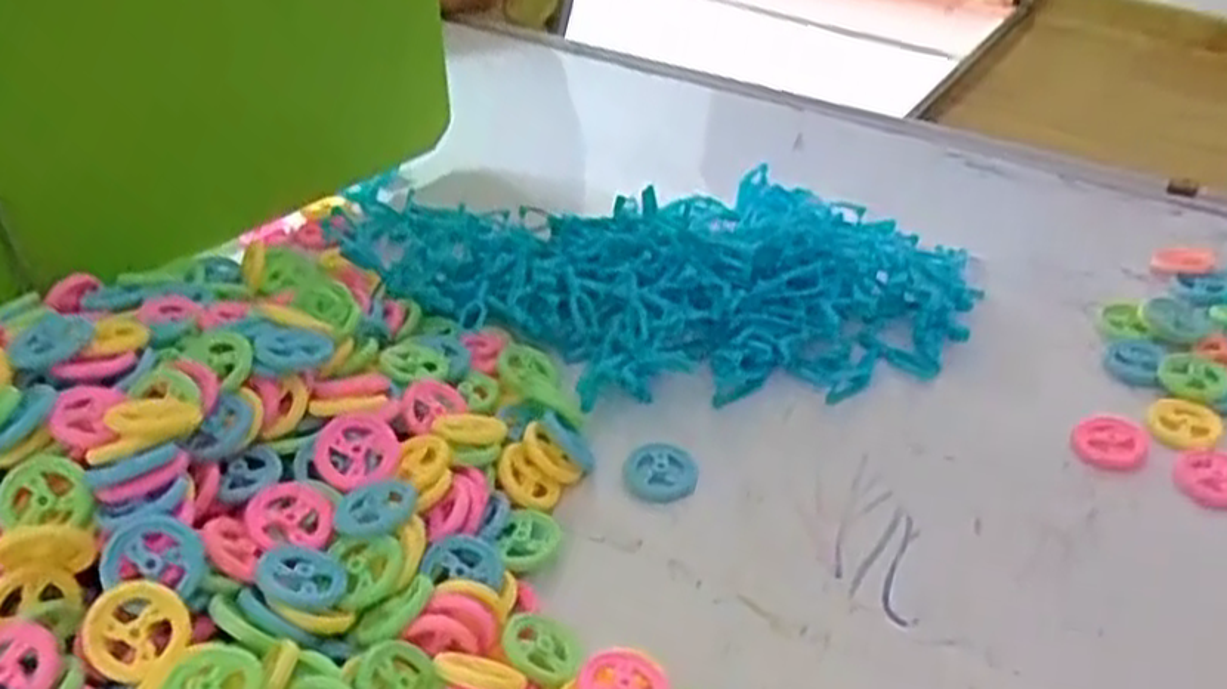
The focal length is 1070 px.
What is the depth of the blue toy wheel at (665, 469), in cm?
44.3
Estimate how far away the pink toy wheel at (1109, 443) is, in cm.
45.4
